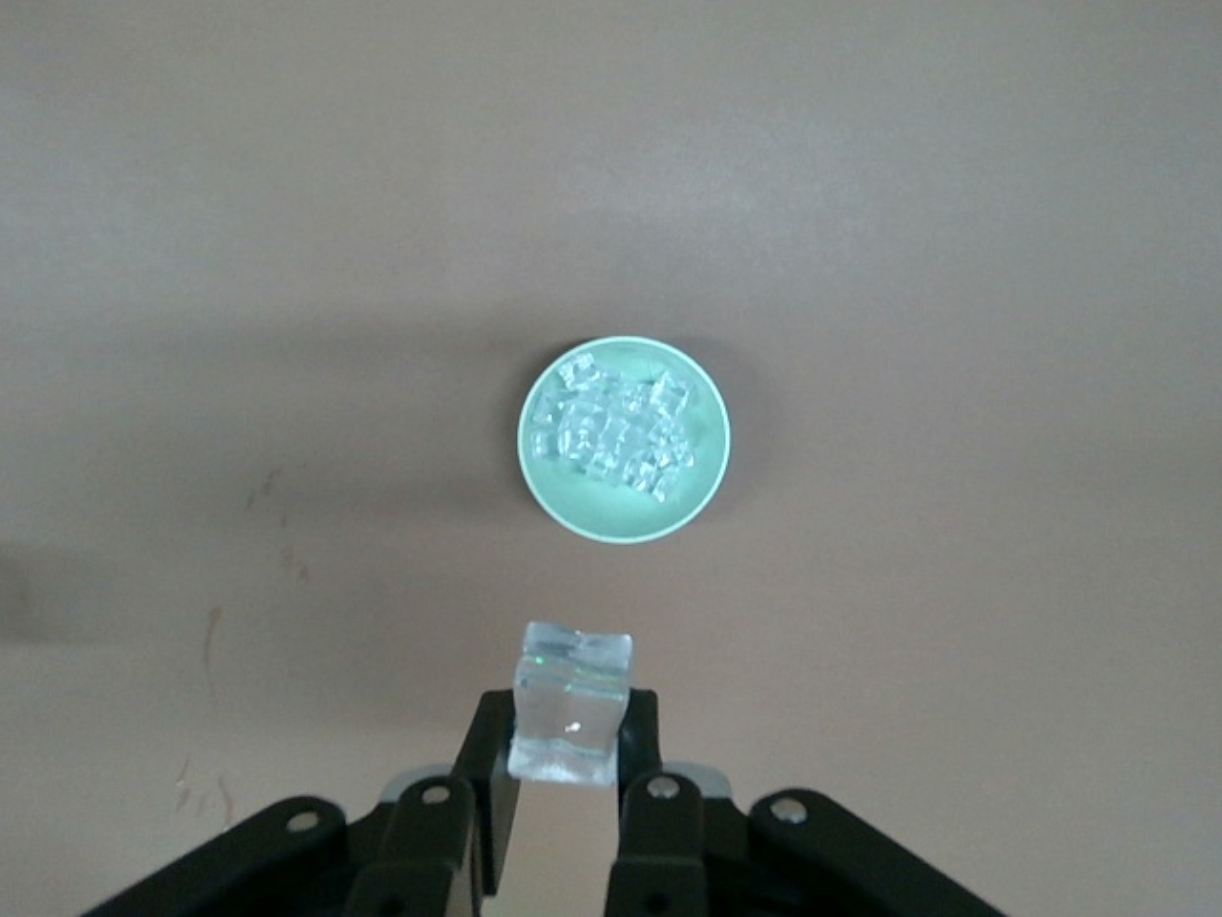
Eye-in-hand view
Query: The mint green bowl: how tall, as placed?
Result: 39 mm
